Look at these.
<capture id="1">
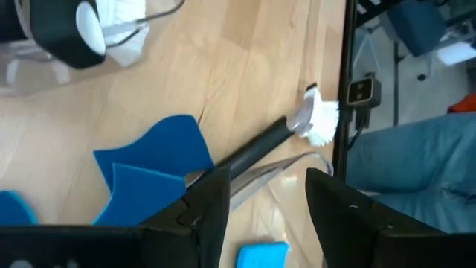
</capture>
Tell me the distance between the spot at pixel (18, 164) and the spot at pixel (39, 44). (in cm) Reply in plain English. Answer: Approximately 14.0 cm.
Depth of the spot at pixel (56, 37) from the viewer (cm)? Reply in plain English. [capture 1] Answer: It's about 11.2 cm away.
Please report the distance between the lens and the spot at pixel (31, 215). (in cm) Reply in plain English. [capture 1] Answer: Estimated at 19.0 cm.
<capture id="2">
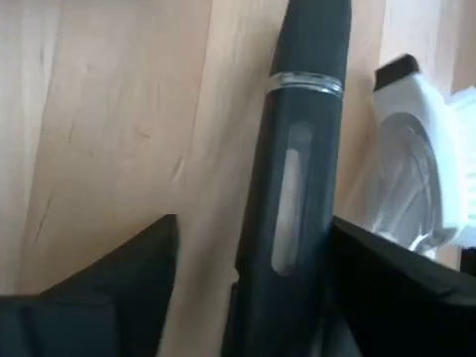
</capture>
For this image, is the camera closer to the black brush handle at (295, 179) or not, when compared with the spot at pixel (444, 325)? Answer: No.
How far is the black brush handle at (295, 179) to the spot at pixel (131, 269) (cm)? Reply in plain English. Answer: Roughly 5.0 cm.
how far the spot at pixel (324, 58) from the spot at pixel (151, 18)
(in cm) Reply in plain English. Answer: Roughly 5.8 cm.
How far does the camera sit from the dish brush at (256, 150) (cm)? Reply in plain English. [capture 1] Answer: The camera is 29.1 cm from the dish brush at (256, 150).
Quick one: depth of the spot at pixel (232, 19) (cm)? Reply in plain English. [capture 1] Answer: Depth: 34.1 cm.
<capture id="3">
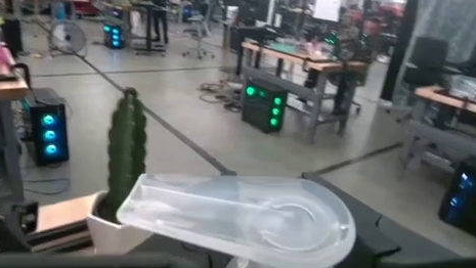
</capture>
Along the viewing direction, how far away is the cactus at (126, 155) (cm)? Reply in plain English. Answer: Looks like 58.1 cm.
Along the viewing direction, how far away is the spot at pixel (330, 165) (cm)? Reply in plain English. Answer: About 308.7 cm.
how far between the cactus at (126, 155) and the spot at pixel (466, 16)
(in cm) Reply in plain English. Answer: roughly 492.7 cm
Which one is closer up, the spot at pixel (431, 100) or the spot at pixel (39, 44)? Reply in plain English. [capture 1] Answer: The spot at pixel (39, 44) is closer.
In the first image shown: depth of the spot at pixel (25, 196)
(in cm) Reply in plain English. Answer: The camera is 19.6 cm from the spot at pixel (25, 196).
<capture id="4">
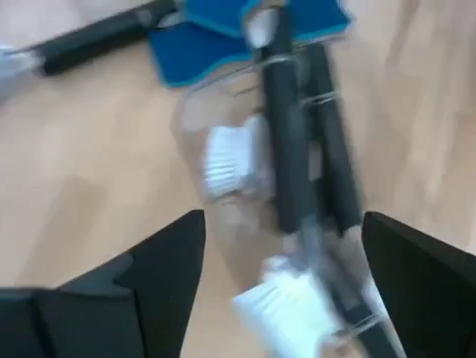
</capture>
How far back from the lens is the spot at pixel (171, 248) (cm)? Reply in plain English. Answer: Somewhere near 8.2 cm.
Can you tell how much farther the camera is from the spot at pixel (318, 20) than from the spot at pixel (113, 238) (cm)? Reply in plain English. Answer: My estimate is 4.8 cm.
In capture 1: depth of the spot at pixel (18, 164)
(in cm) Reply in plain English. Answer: The depth is 19.7 cm.
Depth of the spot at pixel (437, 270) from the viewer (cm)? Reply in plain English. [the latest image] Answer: About 6.9 cm.
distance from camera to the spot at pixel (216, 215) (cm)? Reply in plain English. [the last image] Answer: It's about 33.0 cm away.
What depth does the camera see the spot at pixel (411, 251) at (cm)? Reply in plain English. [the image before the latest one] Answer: Depth: 6.2 cm.
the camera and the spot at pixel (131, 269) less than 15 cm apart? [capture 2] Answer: Yes.
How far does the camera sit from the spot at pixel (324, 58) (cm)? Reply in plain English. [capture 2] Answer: 10.2 cm, roughly.
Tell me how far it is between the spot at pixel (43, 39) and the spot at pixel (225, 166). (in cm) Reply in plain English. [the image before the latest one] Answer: It comes to 481.7 cm.
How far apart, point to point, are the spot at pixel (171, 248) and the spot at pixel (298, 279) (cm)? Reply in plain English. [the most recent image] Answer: Roughly 14.8 cm in a straight line.
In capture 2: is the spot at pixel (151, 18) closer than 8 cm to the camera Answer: No.
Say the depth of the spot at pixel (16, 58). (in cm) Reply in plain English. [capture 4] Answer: Looks like 33.2 cm.
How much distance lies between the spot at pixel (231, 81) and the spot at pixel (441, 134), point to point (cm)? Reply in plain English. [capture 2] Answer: Approximately 8.9 cm.
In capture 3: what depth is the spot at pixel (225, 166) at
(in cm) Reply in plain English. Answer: Its depth is about 283.7 cm.
